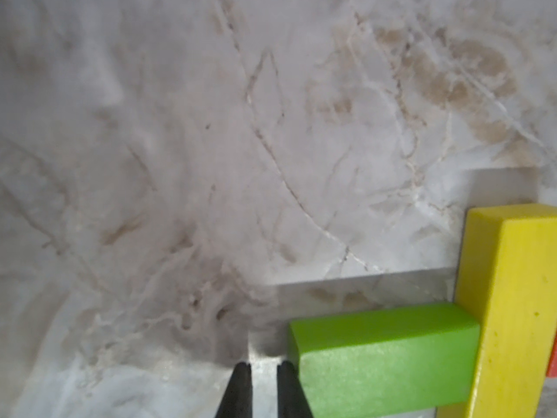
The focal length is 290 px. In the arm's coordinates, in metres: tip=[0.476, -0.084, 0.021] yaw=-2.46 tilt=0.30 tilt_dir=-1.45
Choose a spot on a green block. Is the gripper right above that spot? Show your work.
Green block: at (386, 362)
Where the gripper would land: (263, 362)
Gap right in the image ~ 0.036 m
Gap up in the image ~ 0.007 m
Image right, in the arm's axes = (cos(yaw), sin(yaw)) = (cos(-2.46), sin(-2.46)) = (-0.777, -0.630)
Image up, in the arm's axes = (-sin(yaw), cos(yaw)) = (0.630, -0.777)
Move = gap right * image right + gap up * image up = 0.036 * (-0.777, -0.630) + 0.007 * (0.630, -0.777) = (-0.024, -0.028) m
New position = tip + move = (0.476, -0.084) + (-0.024, -0.028) = (0.452, -0.112) m
Length of the move = sqrt((-0.024)**2 + (-0.028)**2) = 0.037 m
Lined up (within 0.02 m)? 0.037 >= 0.02, so no
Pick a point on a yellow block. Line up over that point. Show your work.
Yellow block: at (519, 240)
Where the gripper would land: (263, 362)
Gap right in the image ~ 0.077 m
Gap up in the image ~ 0.042 m
Image right, in the arm's axes = (cos(yaw), sin(yaw)) = (cos(-2.46), sin(-2.46)) = (-0.777, -0.630)
Image up, in the arm's axes = (-sin(yaw), cos(yaw)) = (0.630, -0.777)
Move = gap right * image right + gap up * image up = 0.077 * (-0.777, -0.630) + 0.042 * (0.630, -0.777) = (-0.033, -0.081) m
New position = tip + move = (0.476, -0.084) + (-0.033, -0.081) = (0.443, -0.165) m
Length of the move = sqrt((-0.033)**2 + (-0.081)**2) = 0.087 m
Lined up to begin with (within 0.02 m)? 0.087 >= 0.02, so no
